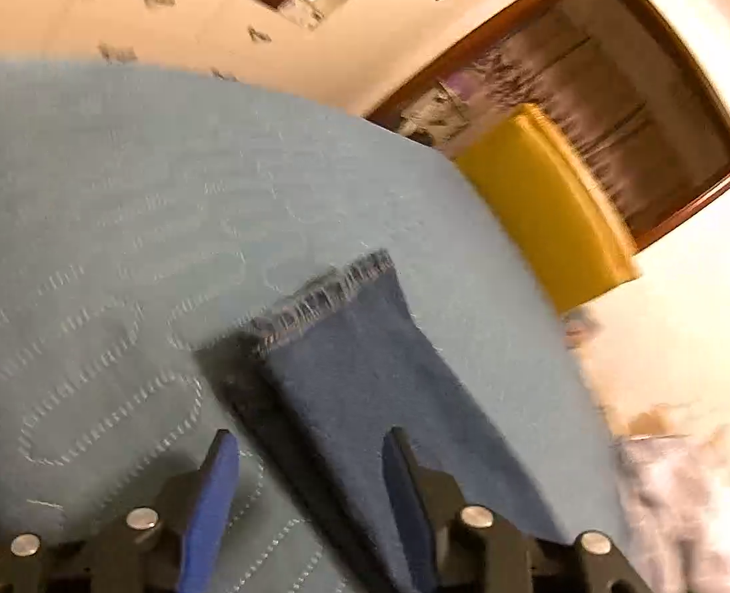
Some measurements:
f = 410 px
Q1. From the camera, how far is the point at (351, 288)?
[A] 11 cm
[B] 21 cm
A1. [B] 21 cm

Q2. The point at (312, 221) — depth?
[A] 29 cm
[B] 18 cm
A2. [A] 29 cm

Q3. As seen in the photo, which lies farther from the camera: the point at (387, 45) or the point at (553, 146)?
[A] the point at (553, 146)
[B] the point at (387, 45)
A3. [B] the point at (387, 45)

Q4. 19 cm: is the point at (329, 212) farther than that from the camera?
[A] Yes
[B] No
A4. [A] Yes

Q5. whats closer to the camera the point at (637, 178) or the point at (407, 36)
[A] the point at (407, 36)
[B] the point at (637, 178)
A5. [A] the point at (407, 36)

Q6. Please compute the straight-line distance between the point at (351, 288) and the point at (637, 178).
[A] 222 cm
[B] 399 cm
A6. [B] 399 cm

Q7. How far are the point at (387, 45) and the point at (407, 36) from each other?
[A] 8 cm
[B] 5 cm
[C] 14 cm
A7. [C] 14 cm

